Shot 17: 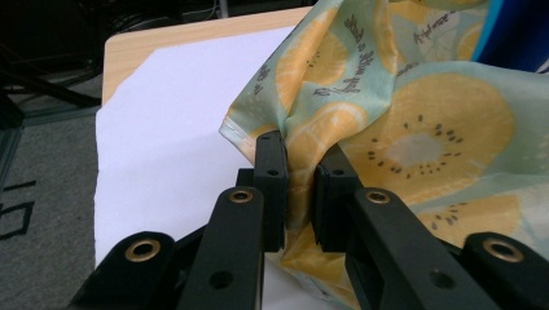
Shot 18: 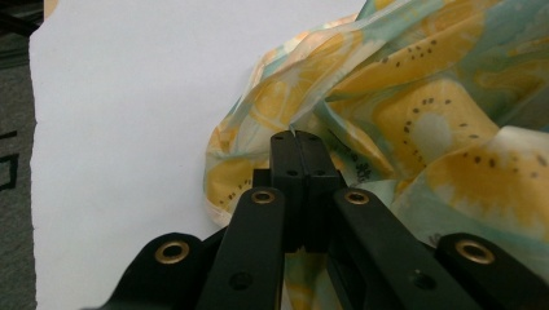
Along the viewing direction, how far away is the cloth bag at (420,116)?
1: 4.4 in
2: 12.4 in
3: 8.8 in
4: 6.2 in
1

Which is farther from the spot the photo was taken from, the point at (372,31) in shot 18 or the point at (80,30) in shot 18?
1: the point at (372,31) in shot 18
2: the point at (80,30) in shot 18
2

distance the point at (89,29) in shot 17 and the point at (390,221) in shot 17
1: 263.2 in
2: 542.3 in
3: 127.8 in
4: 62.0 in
4

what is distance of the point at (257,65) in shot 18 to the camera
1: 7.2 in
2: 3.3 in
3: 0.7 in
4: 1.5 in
1

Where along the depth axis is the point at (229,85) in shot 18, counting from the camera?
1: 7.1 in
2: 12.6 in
1

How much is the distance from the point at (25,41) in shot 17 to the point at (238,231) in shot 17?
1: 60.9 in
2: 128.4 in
1

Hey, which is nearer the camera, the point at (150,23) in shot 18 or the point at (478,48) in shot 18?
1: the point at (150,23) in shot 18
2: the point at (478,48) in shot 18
2

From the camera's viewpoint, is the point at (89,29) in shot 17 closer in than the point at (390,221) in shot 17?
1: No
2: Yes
1

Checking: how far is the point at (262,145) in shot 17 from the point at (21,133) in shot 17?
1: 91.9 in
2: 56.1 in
2

